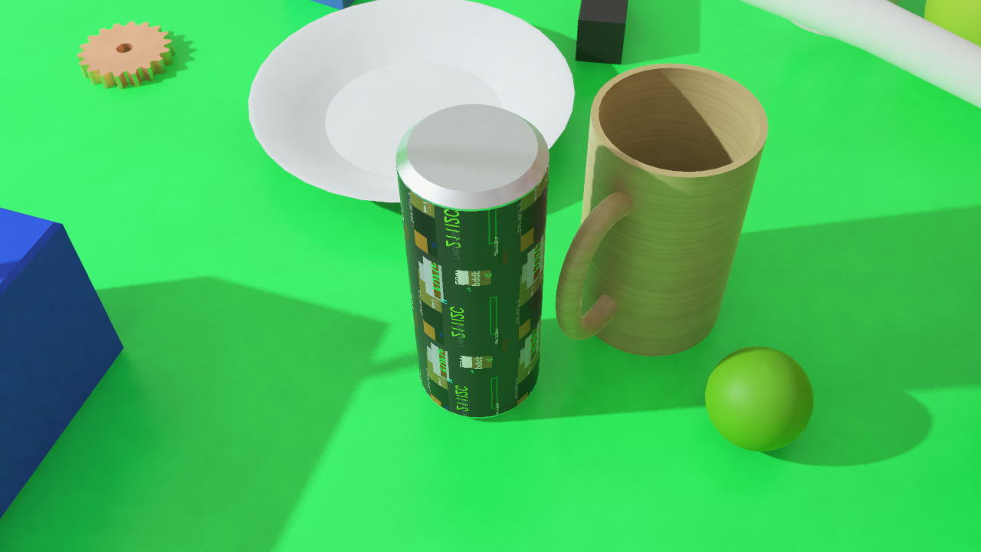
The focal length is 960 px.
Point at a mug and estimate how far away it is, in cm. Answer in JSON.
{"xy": [661, 211], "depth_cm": 36.8}
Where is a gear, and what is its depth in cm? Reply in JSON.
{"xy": [126, 55], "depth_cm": 57.2}
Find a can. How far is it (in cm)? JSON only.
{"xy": [475, 254], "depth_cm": 33.2}
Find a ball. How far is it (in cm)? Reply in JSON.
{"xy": [759, 399], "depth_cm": 37.5}
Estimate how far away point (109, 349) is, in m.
0.429
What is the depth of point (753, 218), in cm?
49.3
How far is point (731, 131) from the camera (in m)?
0.401
